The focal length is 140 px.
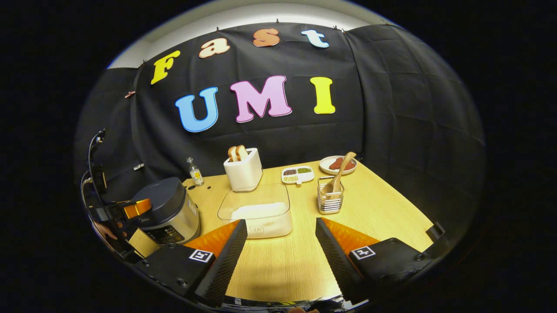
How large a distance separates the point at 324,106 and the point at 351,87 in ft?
1.073

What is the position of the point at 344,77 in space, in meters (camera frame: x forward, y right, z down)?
(0.783, 0.492, -0.710)

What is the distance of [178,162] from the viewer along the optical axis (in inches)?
30.59

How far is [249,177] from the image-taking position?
1.930ft

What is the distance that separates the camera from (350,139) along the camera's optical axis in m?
0.954

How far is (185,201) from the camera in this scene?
1.123 feet

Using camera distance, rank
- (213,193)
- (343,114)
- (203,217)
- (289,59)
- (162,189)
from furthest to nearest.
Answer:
(343,114), (289,59), (213,193), (203,217), (162,189)

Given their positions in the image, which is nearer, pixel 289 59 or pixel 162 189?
pixel 162 189

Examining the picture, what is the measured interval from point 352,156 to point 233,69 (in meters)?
0.873

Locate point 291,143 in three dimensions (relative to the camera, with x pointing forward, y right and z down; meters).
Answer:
(0.900, 0.079, -0.125)

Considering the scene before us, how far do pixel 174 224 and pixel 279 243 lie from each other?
0.299 meters

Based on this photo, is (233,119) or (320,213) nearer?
(320,213)

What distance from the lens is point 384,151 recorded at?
82.8 centimetres

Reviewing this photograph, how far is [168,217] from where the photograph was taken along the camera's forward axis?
9.77 inches

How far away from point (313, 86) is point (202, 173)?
1021 mm

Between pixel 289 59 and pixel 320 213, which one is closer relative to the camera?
pixel 320 213

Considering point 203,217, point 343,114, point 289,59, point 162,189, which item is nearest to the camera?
point 162,189

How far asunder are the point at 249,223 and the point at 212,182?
544mm

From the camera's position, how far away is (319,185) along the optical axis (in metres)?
0.448

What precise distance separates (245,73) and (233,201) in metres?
0.819

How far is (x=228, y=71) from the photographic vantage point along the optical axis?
0.666 meters

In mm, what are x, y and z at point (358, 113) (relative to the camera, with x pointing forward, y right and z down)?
(893, 611, -407)

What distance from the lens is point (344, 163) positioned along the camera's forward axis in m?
0.410
